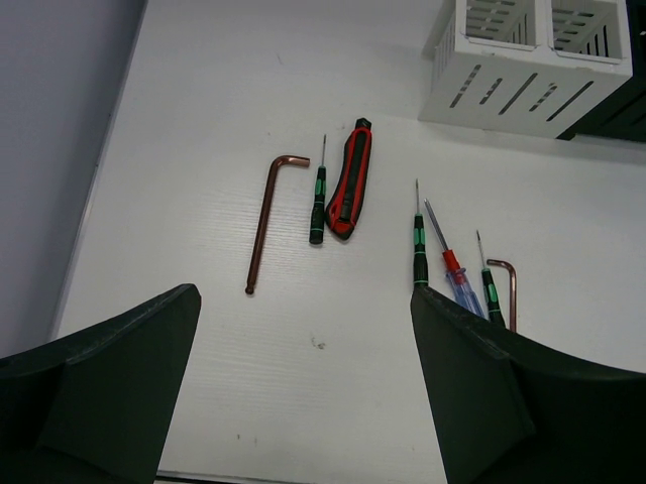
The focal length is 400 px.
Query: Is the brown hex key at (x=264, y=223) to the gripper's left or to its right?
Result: left
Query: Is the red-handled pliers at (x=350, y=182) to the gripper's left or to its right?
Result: right
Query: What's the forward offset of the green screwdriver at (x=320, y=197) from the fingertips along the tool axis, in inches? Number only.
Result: 10.3
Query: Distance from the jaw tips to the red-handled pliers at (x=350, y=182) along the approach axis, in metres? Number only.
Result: 0.277
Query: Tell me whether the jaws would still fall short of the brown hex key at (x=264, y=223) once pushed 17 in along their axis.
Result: no
